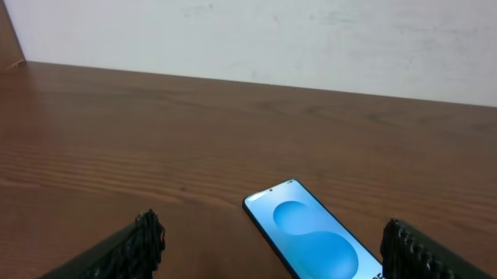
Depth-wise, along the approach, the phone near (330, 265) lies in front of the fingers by 4.4 inches.
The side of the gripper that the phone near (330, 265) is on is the right.
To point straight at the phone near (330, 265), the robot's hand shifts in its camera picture down.
